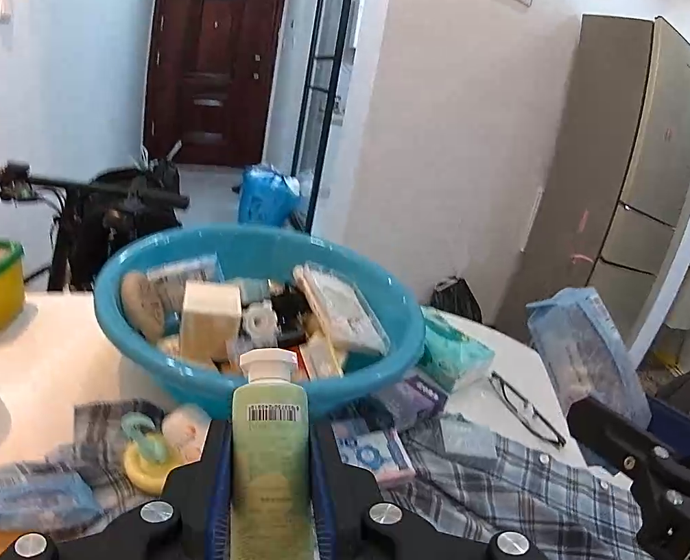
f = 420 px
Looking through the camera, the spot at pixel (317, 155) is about 246 cm away.
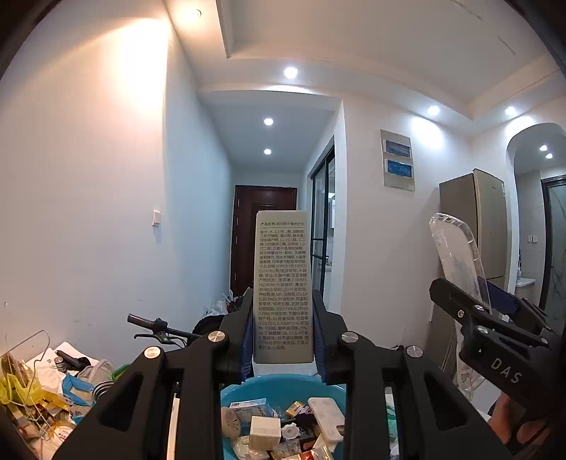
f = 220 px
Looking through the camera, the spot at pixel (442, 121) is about 152 cm away.
